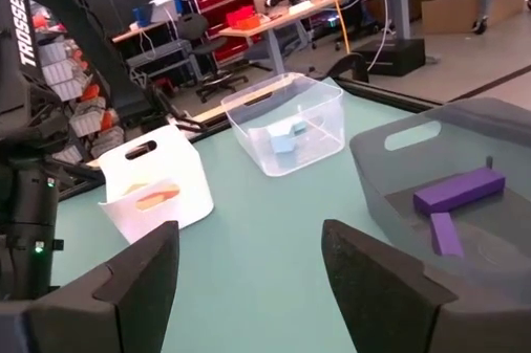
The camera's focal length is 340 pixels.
Suppose the picture is shown in a mirror. Does the purple bar block located at (461, 190) then appear on the right? Answer: no
Could the gripper sweep through the whole left half of the photo and hit the purple bar block located at (461, 190)? Answer: no
